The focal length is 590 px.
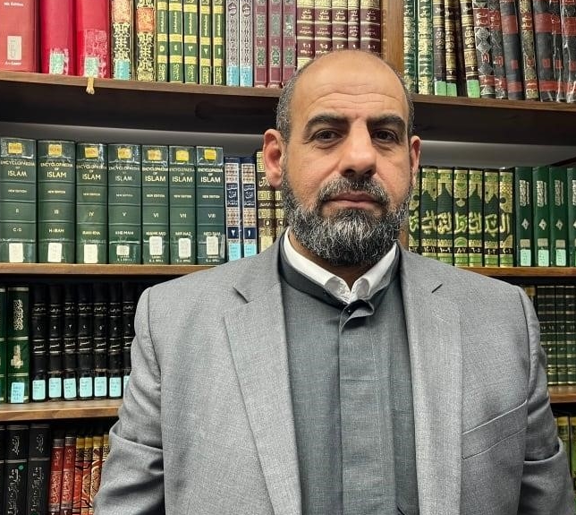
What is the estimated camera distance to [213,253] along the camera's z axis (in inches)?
58.3

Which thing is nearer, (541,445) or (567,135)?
(541,445)

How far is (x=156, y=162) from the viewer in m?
1.46

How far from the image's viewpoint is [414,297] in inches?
42.1

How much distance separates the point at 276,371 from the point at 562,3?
1.35m

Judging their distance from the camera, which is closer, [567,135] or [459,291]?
[459,291]

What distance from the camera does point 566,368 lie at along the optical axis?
1.72 meters

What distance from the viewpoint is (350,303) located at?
3.37ft

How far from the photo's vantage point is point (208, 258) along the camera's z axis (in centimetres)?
147

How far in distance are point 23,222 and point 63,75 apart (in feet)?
1.15

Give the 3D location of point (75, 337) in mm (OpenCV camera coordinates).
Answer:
(-526, 197, 1448)

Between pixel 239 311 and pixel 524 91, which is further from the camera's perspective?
pixel 524 91

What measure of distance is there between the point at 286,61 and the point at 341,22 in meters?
0.18

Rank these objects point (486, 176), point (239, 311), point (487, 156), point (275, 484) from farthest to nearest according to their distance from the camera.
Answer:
1. point (487, 156)
2. point (486, 176)
3. point (239, 311)
4. point (275, 484)

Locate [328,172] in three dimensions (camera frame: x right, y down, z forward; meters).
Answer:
(0.07, -0.15, 1.07)

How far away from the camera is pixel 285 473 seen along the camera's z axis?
881 mm

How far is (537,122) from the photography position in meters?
1.73

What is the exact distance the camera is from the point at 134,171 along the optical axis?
1.45 m

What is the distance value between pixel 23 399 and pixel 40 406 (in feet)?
0.21

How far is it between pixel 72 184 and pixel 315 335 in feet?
2.48

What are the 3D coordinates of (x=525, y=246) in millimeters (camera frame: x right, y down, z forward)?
(654, -29, 1655)

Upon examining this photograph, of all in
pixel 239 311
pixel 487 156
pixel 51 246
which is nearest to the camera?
pixel 239 311

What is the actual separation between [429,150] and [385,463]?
1.27m
